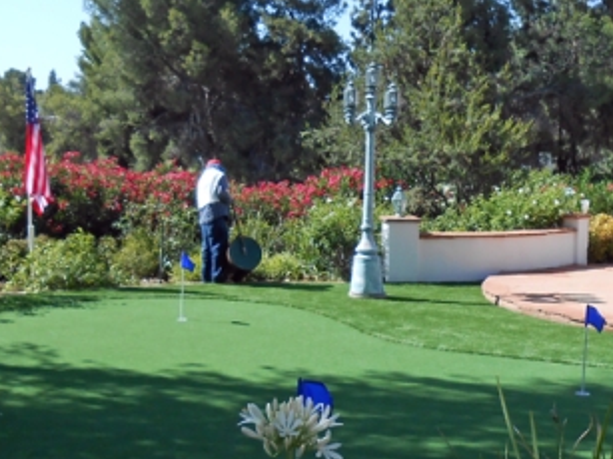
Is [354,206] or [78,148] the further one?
[78,148]

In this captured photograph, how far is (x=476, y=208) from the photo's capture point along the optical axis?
15.5m

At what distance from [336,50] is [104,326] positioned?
28.8 metres

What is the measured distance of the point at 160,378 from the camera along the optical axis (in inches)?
283

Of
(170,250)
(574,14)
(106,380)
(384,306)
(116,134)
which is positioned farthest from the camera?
(116,134)

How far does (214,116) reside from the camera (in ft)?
120

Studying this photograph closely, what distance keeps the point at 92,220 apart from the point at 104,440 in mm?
11500

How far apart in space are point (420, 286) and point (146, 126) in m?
25.5

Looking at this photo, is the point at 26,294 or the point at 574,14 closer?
the point at 26,294

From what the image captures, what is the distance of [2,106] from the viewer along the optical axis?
40761mm

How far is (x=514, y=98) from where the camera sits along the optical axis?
30.8 meters

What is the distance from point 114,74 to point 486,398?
3204cm

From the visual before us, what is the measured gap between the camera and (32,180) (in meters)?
13.0

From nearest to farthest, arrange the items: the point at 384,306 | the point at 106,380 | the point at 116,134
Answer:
1. the point at 106,380
2. the point at 384,306
3. the point at 116,134

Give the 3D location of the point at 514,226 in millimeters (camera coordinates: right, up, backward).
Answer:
(3005, 49, -15126)

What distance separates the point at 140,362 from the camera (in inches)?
304

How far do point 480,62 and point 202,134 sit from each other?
11.0m

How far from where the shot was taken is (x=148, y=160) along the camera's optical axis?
122 ft

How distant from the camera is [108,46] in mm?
37228

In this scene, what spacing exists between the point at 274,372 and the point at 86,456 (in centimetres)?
241

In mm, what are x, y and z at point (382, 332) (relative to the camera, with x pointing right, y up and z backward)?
(685, -929, -9464)

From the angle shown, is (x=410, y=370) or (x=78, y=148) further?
(x=78, y=148)

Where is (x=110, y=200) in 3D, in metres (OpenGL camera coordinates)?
(-3.16, 0.47, -16.69)
